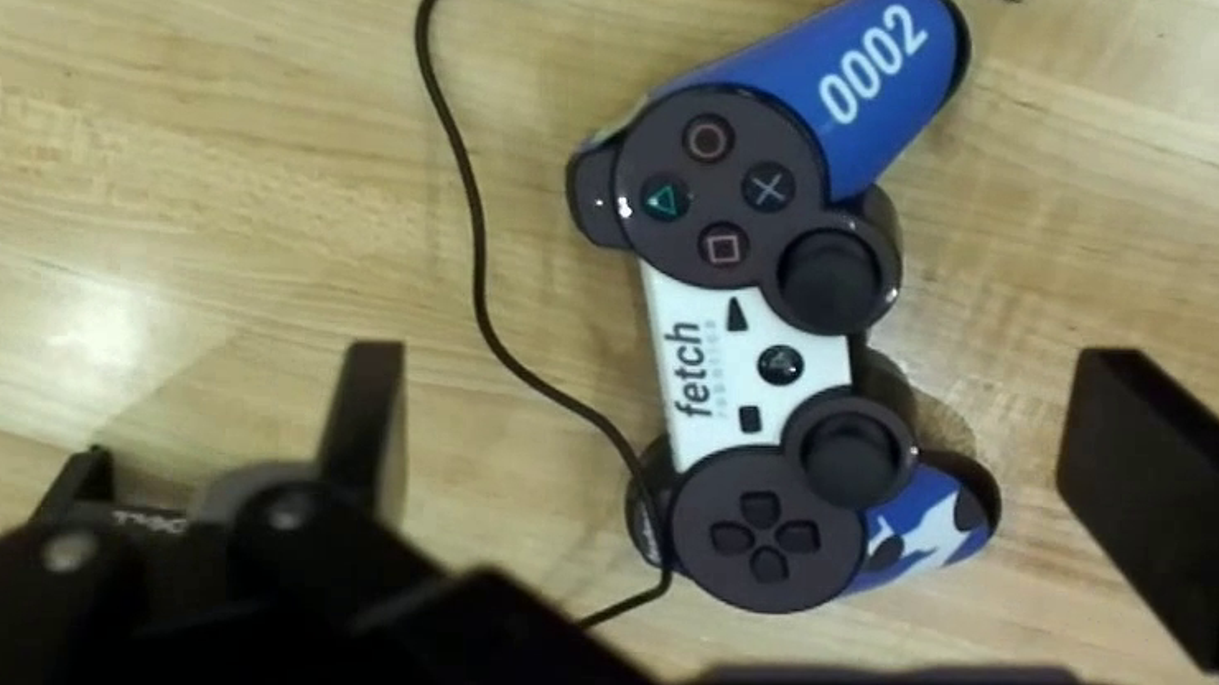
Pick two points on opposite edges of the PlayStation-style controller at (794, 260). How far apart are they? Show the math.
Actual span ~ 13.5 cm
Endpoints: (754, 44), (856, 591)
Span in pixels = sqrt((856 - 754)**2 + (591 - 44)**2) = 556 px
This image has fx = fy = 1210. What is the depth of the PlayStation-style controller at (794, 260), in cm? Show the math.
Distance from the camera = focal length * actual span / span in pixels = 1210 * 13.5 / 556 = 29.4 cm
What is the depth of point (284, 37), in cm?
30.9
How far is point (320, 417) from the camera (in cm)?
34.3
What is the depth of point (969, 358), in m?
0.323
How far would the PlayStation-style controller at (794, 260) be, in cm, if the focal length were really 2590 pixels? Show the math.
Distance from the camera = focal length * actual span / span in pixels = 2590 * 13.5 / 556 = 62.9 cm
